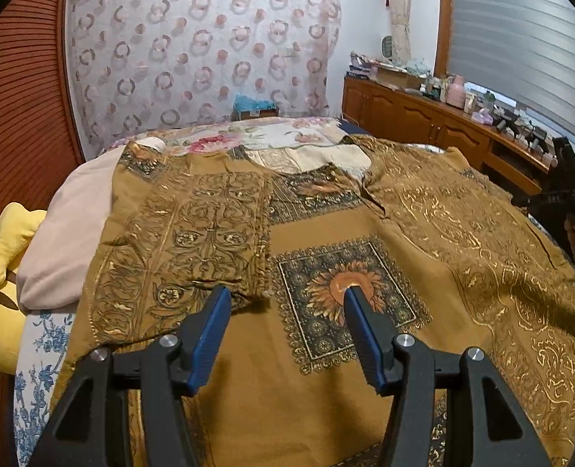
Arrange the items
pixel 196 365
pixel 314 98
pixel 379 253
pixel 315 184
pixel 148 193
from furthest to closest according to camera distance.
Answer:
1. pixel 314 98
2. pixel 315 184
3. pixel 148 193
4. pixel 379 253
5. pixel 196 365

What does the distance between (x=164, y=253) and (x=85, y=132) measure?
85.63 inches

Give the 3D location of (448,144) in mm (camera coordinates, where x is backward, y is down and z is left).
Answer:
(-1201, -520, -963)

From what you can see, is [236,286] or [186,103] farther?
[186,103]

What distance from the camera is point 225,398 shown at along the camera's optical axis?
11.1cm

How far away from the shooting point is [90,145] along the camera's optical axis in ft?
4.99

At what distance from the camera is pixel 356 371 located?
0.13m

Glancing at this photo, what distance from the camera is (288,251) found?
20.2 centimetres

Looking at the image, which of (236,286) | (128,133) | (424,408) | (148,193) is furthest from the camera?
(128,133)

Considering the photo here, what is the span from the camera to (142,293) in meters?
0.15

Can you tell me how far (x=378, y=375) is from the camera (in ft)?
0.21

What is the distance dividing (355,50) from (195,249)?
8.039 ft

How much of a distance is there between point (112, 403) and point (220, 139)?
1.23 m

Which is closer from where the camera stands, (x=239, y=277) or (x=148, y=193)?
(x=239, y=277)

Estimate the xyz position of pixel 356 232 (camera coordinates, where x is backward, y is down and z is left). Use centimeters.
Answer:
(-22.0, -0.1, -6.3)

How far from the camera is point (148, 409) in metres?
0.04

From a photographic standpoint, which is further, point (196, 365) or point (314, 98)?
point (314, 98)

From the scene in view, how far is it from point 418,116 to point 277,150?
1.48m

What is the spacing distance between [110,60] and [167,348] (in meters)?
2.17

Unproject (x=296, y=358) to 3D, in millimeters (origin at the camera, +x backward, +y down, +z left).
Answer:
(-133, 73, -5)

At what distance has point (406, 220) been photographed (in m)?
0.23

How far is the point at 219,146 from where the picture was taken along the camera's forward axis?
1089 millimetres

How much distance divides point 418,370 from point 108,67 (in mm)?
2224
